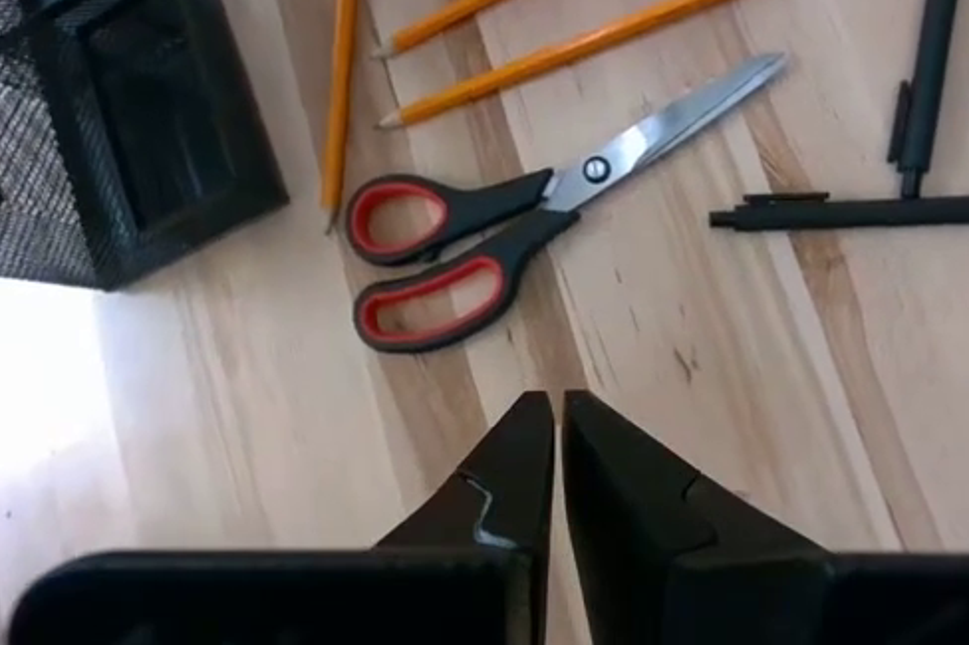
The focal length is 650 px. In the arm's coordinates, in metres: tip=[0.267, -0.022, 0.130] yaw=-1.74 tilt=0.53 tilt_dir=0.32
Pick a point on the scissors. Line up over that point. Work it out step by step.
Scissors: at (525, 211)
Where the gripper would land: (633, 403)
Error right in the image ≈ -0.040 m
Error up in the image ≈ 0.076 m
Image right, in the arm's axes = (cos(yaw), sin(yaw)) = (cos(-1.74), sin(-1.74)) = (-0.168, -0.986)
Image up, in the arm's axes = (-sin(yaw), cos(yaw)) = (0.986, -0.168)
Move = error right · image right + error up · image up = -0.040 · (-0.168, -0.986) + 0.076 · (0.986, -0.168) = (0.082, 0.027) m
Target = tip + move = (0.267, -0.022) + (0.082, 0.027) = (0.349, 0.005) m
Length of the move = √(0.082² + 0.027²) = 0.086 m
Lined up already (within 0.02 m)? 0.086 ≥ 0.02, so no
